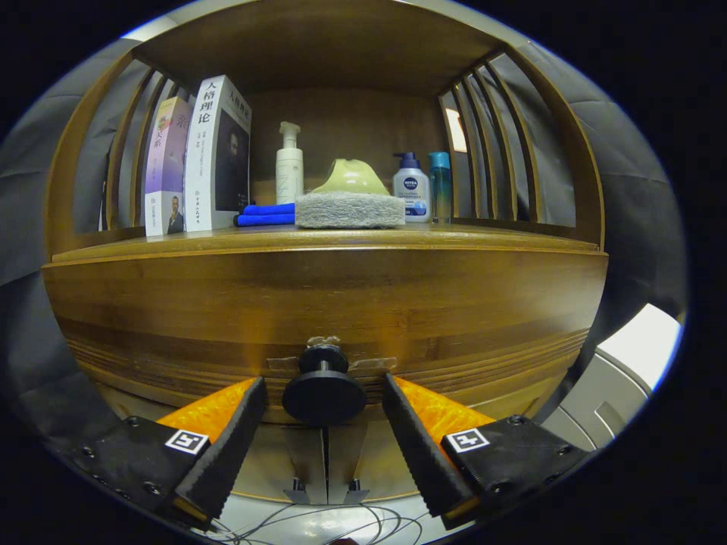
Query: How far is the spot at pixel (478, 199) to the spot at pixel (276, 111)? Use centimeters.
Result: 44.6 cm.
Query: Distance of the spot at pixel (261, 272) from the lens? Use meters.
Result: 0.118 m.
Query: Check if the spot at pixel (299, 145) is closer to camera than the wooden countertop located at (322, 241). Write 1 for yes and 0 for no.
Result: 0
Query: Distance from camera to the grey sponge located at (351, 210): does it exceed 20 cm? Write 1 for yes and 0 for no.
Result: 0
